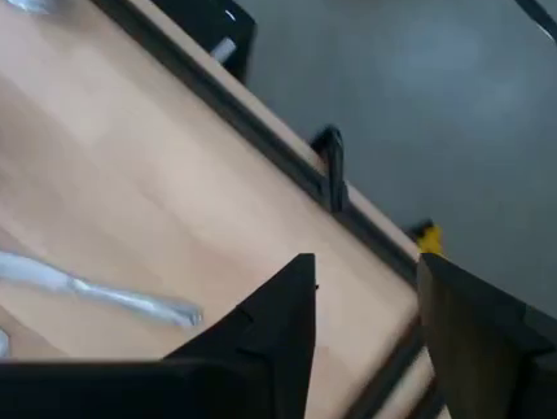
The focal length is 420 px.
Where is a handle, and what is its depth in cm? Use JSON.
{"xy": [178, 311], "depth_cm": 37.9}
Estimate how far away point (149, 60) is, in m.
0.389
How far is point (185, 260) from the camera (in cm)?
38.5
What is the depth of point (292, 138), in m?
0.407
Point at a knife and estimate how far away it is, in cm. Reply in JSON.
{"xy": [11, 266], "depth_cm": 34.9}
